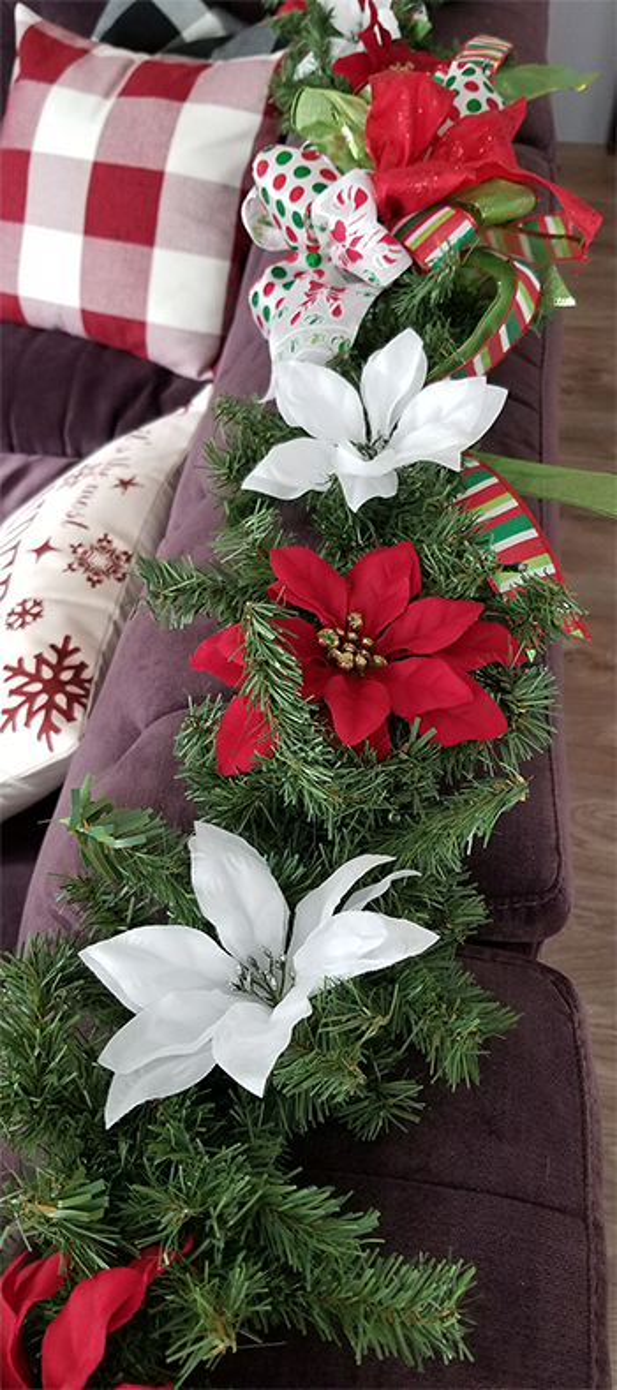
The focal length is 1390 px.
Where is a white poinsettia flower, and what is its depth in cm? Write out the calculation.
Position in the image: (238, 973)
Edge pixels: (101, 1057), (411, 871)
Span in the image = √((411 − 101)² + (1057 − 871)²) = 362 px
True span ≈ 22.5 cm
Depth = focal length × true span / span in the image = 1390 × 22.5 / 362 = 86.4 cm
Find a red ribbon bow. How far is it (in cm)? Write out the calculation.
Position in the image: (446, 152)
Edge pixels: (367, 118), (600, 217)
Span in the image = √((600 − 367)² + (217 − 118)²) = 253 px
True span ≈ 22.0 cm
Depth = focal length × true span / span in the image = 1390 × 22.0 / 253 = 120.9 cm
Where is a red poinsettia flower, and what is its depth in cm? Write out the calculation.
Position in the image: (367, 654)
Edge pixels: (194, 658), (519, 654)
Span in the image = √((519 − 194)² + (658 − 654)²) = 325 px
True span ≈ 21.8 cm
Depth = focal length × true span / span in the image = 1390 × 21.8 / 325 = 93.2 cm
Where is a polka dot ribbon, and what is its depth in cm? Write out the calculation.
Position in the image: (316, 252)
Edge pixels: (307, 143), (323, 360)
Span in the image = √((323 − 307)² + (360 − 143)²) = 218 px
True span ≈ 19.4 cm
Depth = focal length × true span / span in the image = 1390 × 19.4 / 218 = 123.7 cm
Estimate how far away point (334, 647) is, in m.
0.94
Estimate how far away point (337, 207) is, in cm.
122.3
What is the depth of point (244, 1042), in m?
0.82
